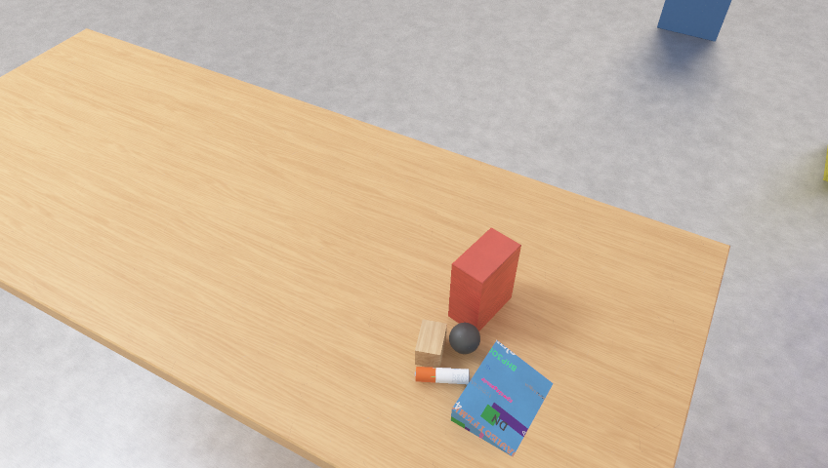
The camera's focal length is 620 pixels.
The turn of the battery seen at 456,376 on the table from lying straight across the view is 3°.
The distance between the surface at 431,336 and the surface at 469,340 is 5cm.
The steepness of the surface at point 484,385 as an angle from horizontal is 20°.
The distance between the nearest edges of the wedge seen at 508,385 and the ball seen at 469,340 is 2cm.
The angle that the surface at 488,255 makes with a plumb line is 90°.
